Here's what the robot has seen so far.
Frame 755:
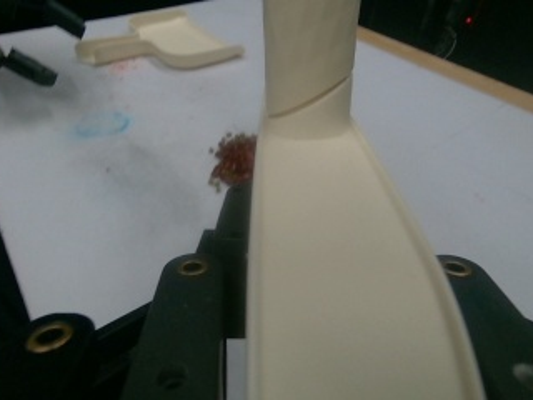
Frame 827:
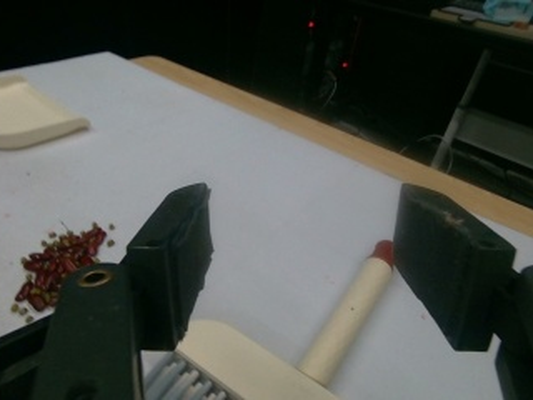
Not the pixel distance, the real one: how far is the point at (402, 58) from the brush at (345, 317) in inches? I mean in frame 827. 67.0 inches
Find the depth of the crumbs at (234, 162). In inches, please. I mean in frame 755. 12.4 inches
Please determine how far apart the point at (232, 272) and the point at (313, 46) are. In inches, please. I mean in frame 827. 66.1 inches
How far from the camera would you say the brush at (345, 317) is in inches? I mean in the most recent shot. 10.1 inches
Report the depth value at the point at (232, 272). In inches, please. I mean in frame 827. 11.1 inches
